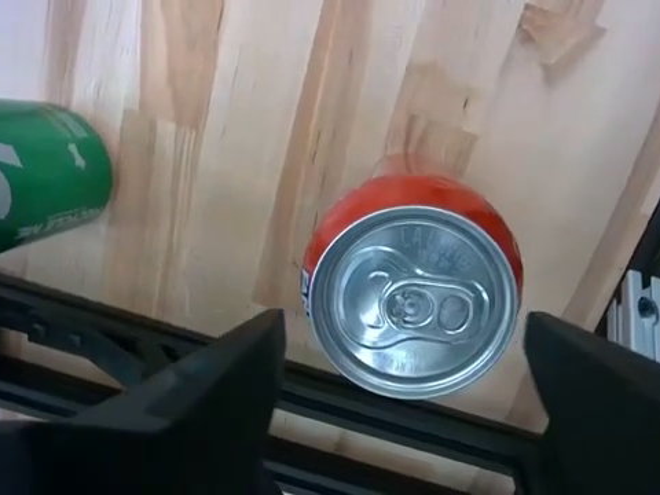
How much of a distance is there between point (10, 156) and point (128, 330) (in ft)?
0.36

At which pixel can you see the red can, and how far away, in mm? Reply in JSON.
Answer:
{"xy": [413, 297], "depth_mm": 115}

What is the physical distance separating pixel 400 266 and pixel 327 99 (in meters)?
0.13

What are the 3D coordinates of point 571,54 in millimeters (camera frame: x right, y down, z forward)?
(113, -90, 199)

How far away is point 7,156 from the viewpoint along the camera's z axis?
180mm

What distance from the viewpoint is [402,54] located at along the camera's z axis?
0.21 metres

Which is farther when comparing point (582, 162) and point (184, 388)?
point (582, 162)

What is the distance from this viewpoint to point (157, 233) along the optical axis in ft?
0.84

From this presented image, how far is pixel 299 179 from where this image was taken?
235 millimetres

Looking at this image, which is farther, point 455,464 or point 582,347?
point 455,464

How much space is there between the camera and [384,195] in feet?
0.38

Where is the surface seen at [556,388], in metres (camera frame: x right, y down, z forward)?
(0.045, 0.028, 0.085)

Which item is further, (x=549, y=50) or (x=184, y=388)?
(x=549, y=50)

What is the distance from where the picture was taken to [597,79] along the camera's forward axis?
0.20 m

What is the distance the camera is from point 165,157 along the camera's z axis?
0.24 m

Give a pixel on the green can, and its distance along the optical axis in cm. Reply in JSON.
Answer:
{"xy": [6, 179], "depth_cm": 17.7}

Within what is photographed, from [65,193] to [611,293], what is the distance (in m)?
0.28

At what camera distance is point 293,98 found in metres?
0.22

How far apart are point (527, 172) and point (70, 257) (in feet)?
0.84
